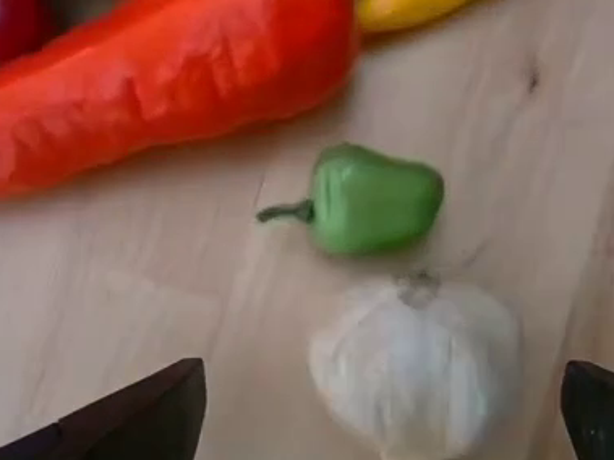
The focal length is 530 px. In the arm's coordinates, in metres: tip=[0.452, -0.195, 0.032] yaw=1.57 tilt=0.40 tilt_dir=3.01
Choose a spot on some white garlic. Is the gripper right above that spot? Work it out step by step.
White garlic: at (413, 365)
Spot straight below the gripper: (385, 388)
Offset right in the picture ≈ 0.005 m
Offset up in the picture ≈ 0.005 m
Picture right, in the arm's axes = (cos(yaw), sin(yaw)) = (cos(1.57), sin(1.57)) = (0.001, 1.000)
Picture up, in the arm's axes = (-sin(yaw), cos(yaw)) = (-1.000, 0.001)
Move = offset right × picture right + offset up × picture up = 0.005 × (0.001, 1.000) + 0.005 × (-1.000, 0.001) = (-0.005, 0.005) m
Goal = tip + move = (0.452, -0.195) + (-0.005, 0.005) = (0.447, -0.190) m
Distance to move = √((-0.005)² + 0.005²) = 0.007 m
Lined up (within 0.02 m)? 0.007 < 0.02, so yes
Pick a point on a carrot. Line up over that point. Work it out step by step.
Carrot: at (122, 89)
Spot straight below the gripper: (385, 388)
Offset right in the picture ≈ -0.057 m
Offset up in the picture ≈ 0.065 m
Picture right, in the arm's axes = (cos(yaw), sin(yaw)) = (cos(1.57), sin(1.57)) = (0.001, 1.000)
Picture up, in the arm's axes = (-sin(yaw), cos(yaw)) = (-1.000, 0.001)
Move = offset right × picture right + offset up × picture up = -0.057 × (0.001, 1.000) + 0.065 × (-1.000, 0.001) = (-0.065, -0.057) m
Goal = tip + move = (0.452, -0.195) + (-0.065, -0.057) = (0.387, -0.252) m
Distance to move = √((-0.065)² + (-0.057)²) = 0.086 m
Lined up before the move (within 0.02 m)? 0.086 ≥ 0.02, so no
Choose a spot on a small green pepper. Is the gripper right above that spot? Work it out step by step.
Small green pepper: at (371, 198)
Spot straight below the gripper: (385, 388)
Offset right in the picture ≈ -0.002 m
Offset up in the picture ≈ 0.043 m
Picture right, in the arm's axes = (cos(yaw), sin(yaw)) = (cos(1.57), sin(1.57)) = (0.001, 1.000)
Picture up, in the arm's axes = (-sin(yaw), cos(yaw)) = (-1.000, 0.001)
Move = offset right × picture right + offset up × picture up = -0.002 × (0.001, 1.000) + 0.043 × (-1.000, 0.001) = (-0.043, -0.002) m
Goal = tip + move = (0.452, -0.195) + (-0.043, -0.002) = (0.409, -0.197) m
Distance to move = √((-0.043)² + (-0.002)²) = 0.043 m
Lined up (within 0.02 m)? 0.043 ≥ 0.02, so no
